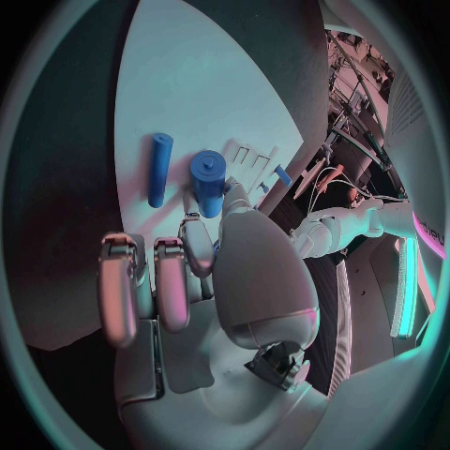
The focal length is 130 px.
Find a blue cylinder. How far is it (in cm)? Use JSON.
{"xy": [208, 168], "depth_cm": 10.4}
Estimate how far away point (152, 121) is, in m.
0.065
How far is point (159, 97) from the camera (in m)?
0.057
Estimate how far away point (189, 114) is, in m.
0.079
